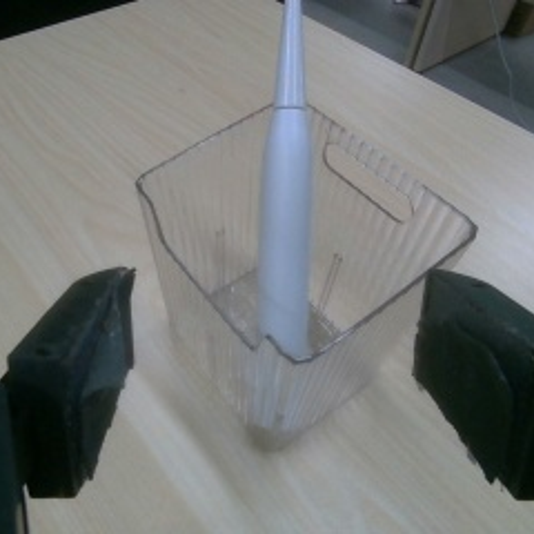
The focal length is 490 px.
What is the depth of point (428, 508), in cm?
22.6
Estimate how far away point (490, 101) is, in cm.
153.2
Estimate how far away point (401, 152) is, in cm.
39.1
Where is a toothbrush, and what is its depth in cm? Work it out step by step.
Pixel: (285, 185)
Opposite edges: (263, 179), (309, 180)
Size in pixels = √((309 - 263)² + (180 - 179)²) = 46 px
True size ≈ 1.9 cm
Depth = focal length × true size / size in pixels = 490 × 1.9 / 46 = 20.2 cm
